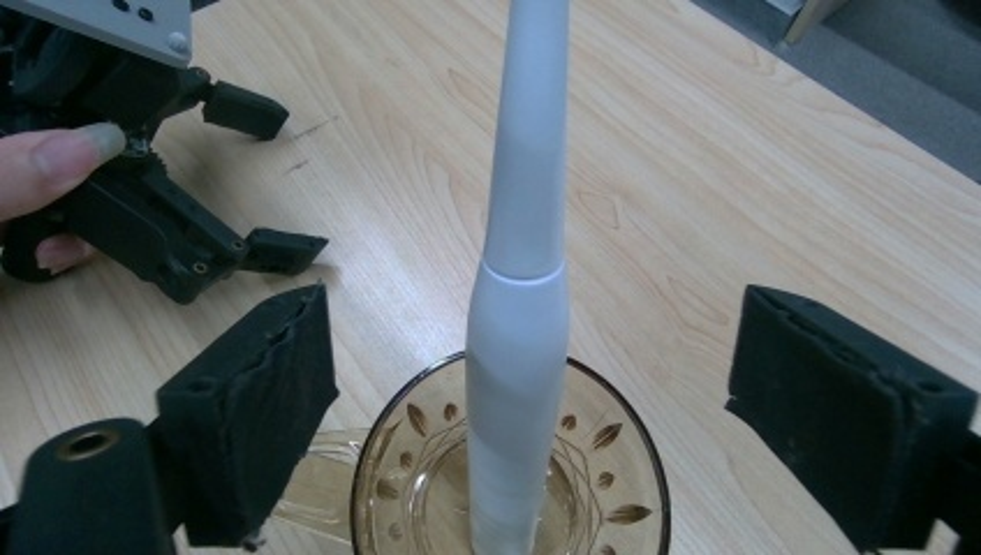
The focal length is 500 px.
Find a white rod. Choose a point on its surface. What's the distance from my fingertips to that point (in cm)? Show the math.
Where the fingertips would meet: at (529, 306), depth ≈ 11.2 cm
White rod: at (519, 304), depth ≈ 9.6 cm
Ahead = object depth − fingertip depth = 9.6 − 11.2 = -1.6 cm
Right of the fingertips ≈ -0.3 cm
Down from the fingertips ≈ -0.1 cm
Distance = √(ahead² + right² + down²) = √((-1.6)² + (-0.3)² + (-0.1)²) = 1.6 cm
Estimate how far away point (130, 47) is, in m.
0.16
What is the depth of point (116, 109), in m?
0.18
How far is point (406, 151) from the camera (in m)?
0.30
